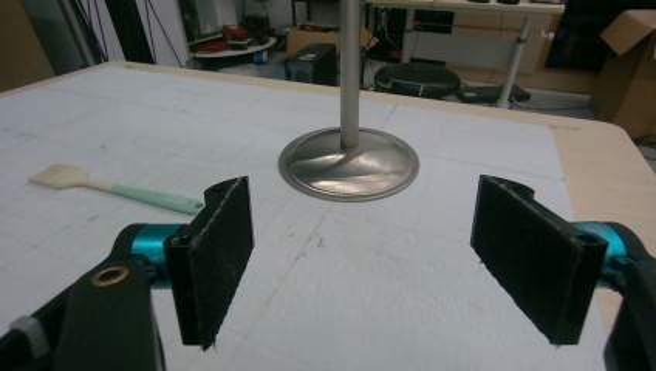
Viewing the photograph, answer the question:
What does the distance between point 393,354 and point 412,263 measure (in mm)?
70

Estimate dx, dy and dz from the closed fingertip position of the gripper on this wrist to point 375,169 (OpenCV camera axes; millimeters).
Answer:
(38, -25, 218)

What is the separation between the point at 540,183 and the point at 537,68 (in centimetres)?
230.7

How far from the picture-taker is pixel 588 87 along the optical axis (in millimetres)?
2066

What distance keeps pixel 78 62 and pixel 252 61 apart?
1363 mm

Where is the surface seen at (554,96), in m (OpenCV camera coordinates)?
(1.465, -0.578, 2.144)

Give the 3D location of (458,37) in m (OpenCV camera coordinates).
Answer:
(0.724, -0.818, 1.837)

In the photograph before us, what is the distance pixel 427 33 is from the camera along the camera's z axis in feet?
6.241

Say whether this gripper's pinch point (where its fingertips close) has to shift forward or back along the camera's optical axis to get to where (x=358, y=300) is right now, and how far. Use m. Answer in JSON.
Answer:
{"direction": "forward", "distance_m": 0.104}

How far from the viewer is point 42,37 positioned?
1.942m

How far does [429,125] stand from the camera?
16.66 inches

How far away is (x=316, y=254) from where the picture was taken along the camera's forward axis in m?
0.250

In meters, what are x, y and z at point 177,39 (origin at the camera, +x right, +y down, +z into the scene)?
(-1.082, -1.061, 2.406)

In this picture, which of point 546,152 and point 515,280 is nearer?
point 515,280

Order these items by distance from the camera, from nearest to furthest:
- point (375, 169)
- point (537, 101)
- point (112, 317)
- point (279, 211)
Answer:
point (112, 317), point (279, 211), point (375, 169), point (537, 101)

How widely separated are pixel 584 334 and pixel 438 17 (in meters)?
2.352

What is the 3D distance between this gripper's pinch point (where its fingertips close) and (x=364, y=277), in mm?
132

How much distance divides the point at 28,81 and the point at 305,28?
6.226ft

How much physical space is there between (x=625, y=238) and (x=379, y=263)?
17.7 centimetres

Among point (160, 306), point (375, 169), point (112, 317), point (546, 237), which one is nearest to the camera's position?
point (112, 317)

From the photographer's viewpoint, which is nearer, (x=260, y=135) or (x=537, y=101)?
(x=260, y=135)

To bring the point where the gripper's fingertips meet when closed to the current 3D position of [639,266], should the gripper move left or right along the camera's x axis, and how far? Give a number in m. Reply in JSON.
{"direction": "right", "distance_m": 0.050}

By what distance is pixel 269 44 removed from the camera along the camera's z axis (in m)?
3.059

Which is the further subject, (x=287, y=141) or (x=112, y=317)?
(x=287, y=141)

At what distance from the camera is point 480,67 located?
2055 millimetres

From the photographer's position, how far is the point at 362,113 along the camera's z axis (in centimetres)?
45.7

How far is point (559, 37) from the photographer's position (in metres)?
2.028
